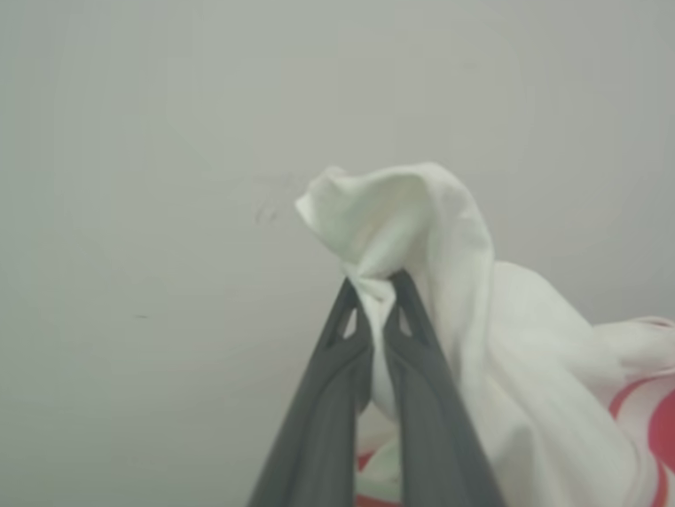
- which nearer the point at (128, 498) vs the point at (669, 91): The point at (669, 91)
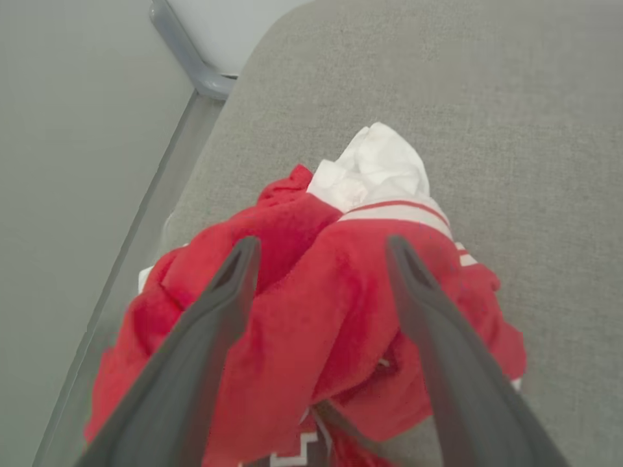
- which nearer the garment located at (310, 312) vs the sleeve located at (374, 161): The garment
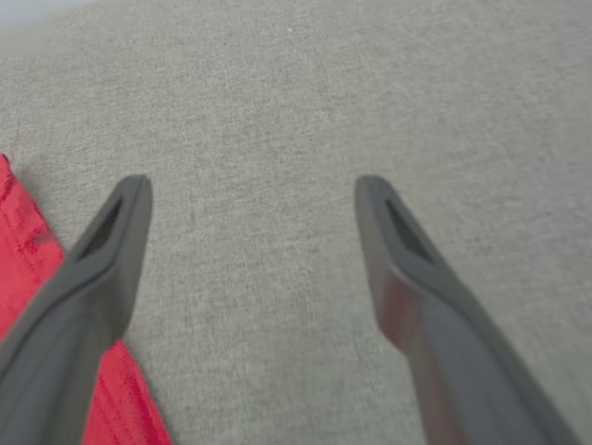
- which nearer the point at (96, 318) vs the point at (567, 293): The point at (96, 318)
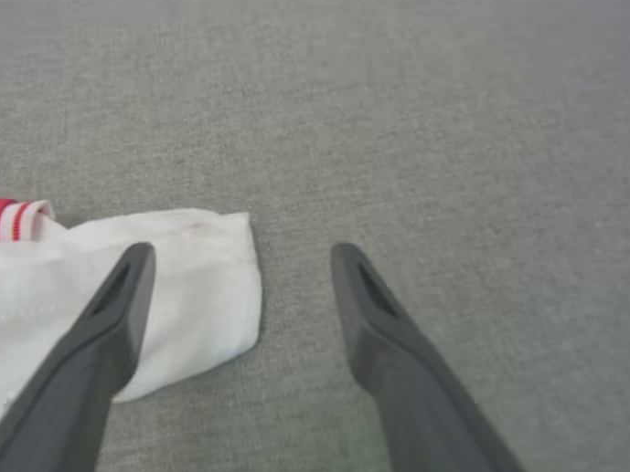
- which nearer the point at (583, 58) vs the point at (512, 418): The point at (512, 418)
